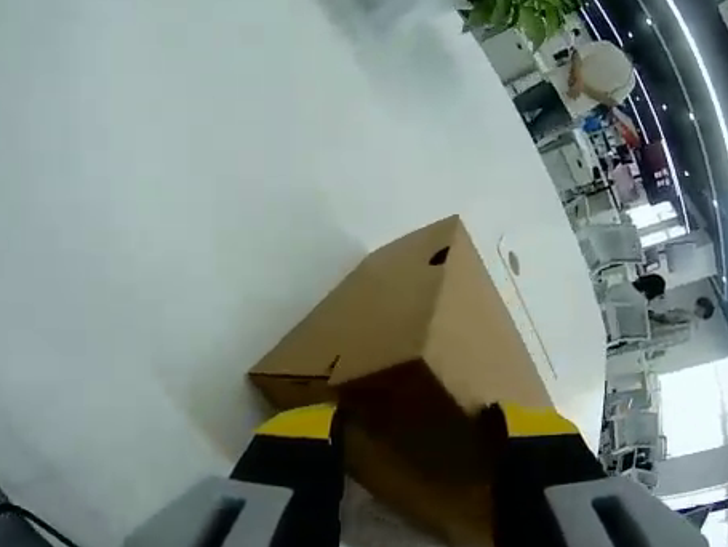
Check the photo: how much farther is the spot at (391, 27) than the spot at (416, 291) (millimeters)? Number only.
280
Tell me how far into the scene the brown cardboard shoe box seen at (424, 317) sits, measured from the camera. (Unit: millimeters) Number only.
126
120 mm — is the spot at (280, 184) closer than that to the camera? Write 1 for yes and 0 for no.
0
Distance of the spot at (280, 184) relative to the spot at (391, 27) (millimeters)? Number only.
387
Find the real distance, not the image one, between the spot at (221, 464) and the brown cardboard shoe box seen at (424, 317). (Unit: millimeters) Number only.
151
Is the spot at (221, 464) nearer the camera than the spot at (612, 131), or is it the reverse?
spot at (221, 464)
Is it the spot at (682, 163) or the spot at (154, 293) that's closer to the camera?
spot at (154, 293)
